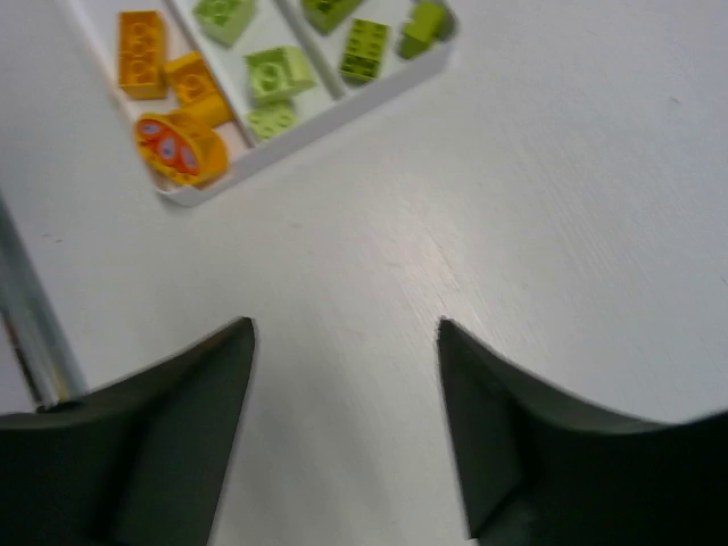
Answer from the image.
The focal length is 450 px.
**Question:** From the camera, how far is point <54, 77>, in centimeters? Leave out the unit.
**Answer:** 37.4

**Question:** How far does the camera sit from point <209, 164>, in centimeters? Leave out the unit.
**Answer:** 33.5

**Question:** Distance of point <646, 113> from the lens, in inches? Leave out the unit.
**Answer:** 14.4

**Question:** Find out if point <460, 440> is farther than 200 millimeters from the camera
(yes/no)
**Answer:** no

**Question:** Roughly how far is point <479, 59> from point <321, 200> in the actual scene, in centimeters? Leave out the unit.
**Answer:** 17.9

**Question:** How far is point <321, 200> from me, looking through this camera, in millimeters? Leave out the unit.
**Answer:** 360

